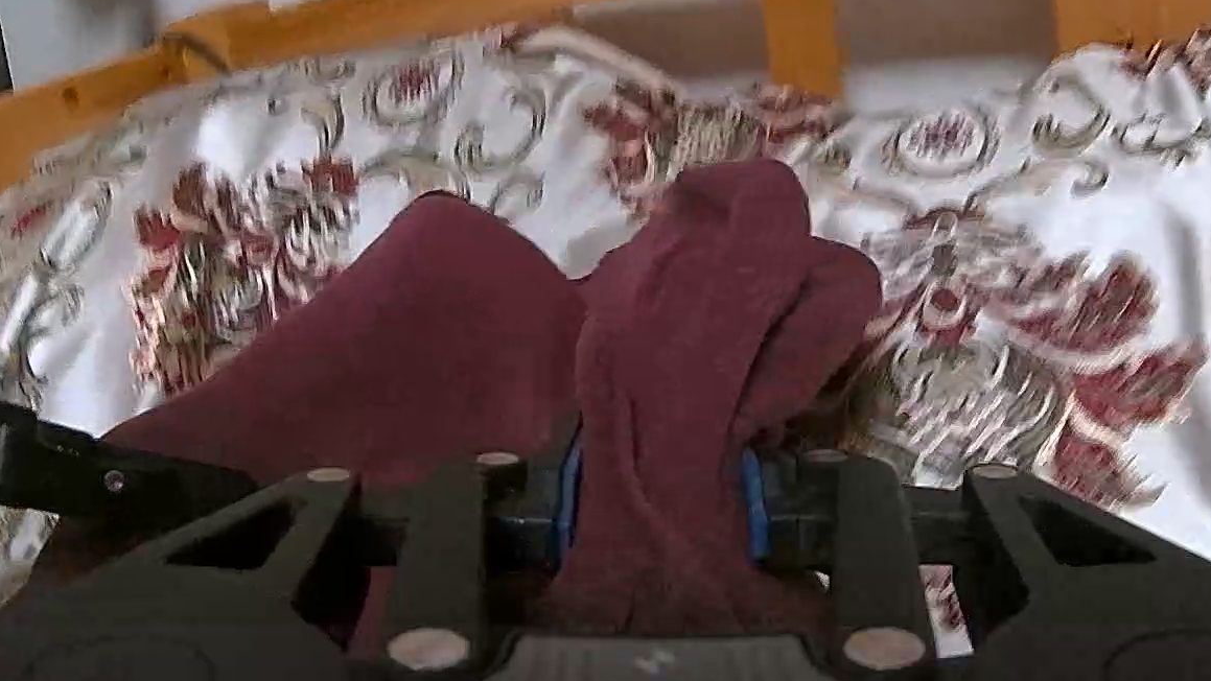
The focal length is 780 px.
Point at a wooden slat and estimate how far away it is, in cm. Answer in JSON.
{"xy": [804, 52], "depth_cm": 49.0}
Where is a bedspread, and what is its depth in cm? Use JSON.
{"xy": [1192, 284], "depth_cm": 22.8}
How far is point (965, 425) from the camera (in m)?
0.23
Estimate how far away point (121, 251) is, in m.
0.36
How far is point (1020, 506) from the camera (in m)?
0.08
